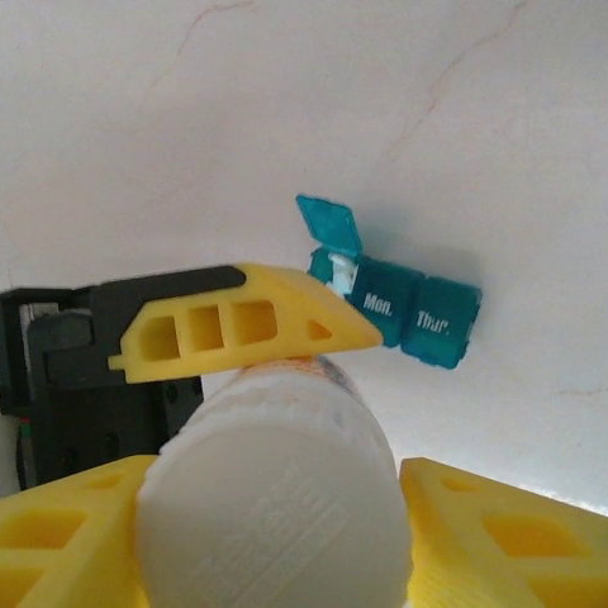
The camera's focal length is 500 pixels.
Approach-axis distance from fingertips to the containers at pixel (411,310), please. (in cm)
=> 14
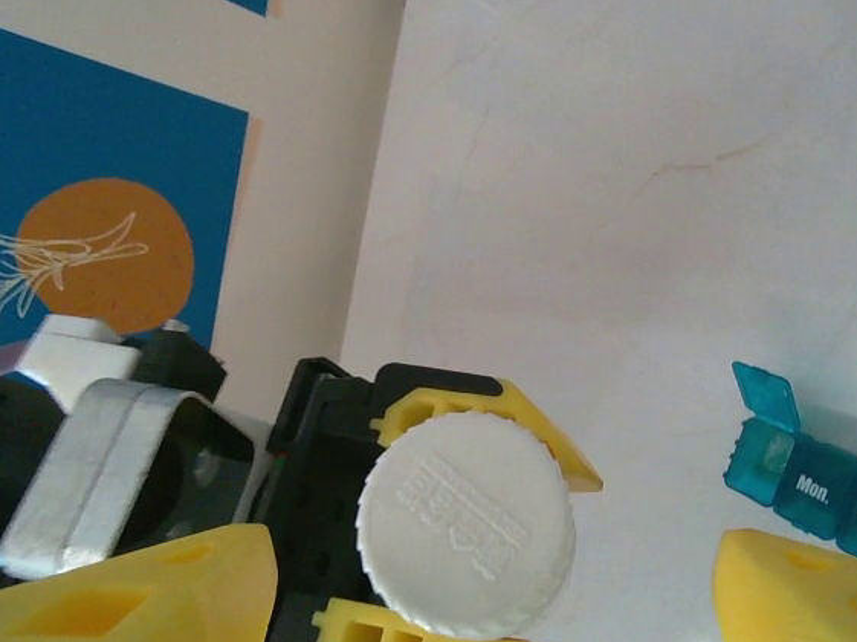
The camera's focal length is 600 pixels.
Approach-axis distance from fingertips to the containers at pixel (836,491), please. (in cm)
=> 14
